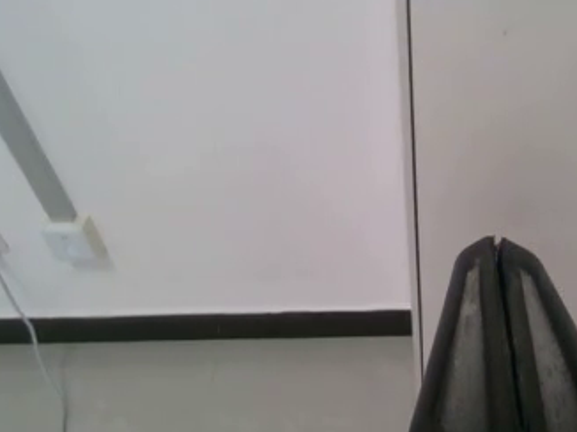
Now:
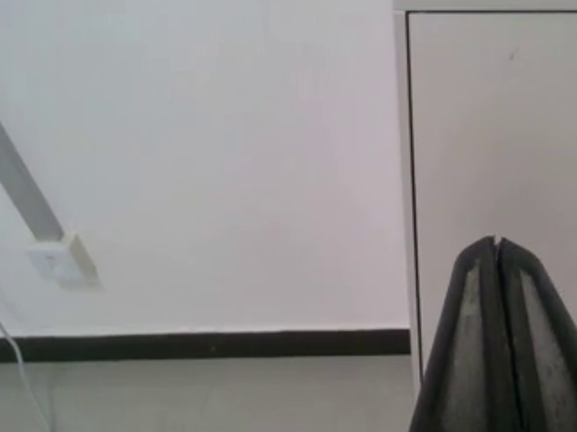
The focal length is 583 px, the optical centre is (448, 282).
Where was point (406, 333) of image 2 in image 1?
[407, 314]
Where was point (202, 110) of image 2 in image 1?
[212, 94]
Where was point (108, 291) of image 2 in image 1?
[119, 272]
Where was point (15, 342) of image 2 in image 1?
[30, 323]
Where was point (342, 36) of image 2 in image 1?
[345, 22]
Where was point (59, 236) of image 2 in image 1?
[72, 217]
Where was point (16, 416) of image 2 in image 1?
[30, 395]
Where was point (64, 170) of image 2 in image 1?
[79, 153]
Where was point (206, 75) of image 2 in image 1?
[215, 60]
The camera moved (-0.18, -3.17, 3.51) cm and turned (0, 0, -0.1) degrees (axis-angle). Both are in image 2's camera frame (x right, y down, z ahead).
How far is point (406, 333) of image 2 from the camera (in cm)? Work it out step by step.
Same point in image 1: (407, 314)
Lens distortion: small
With the camera's turn undone = (407, 314) rotated by (0, 0, 0.1) degrees = (407, 314)
Parallax in y = 314 - 333 = -19 px
Pixels from centre = 314 - 282 = 32 px
Depth = (focal length * move down - pixels from centre * move ahead) / parallax = (583 * (-3.17) - 32 * 3.51) / (-19) = (-1848.11 - 112.32) / (-19) = -1960.43 / (-19) = 103.2 cm
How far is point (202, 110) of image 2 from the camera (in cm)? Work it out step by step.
Same point in image 1: (212, 94)
Lens distortion: small
With the camera's turn undone = (212, 94) rotated by (0, 0, 0.1) degrees = (212, 94)
Parallax in y = 94 - 110 = -16 px
Pixels from centre = 94 - 282 = -188 px
Depth = (focal length * move down - pixels from centre * move ahead) / parallax = (583 * (-3.17) - (-188) * 3.51) / (-16) = (-1848.11 - (-659.88)) / (-16) = -1188.23 / (-16) = 74.3 cm
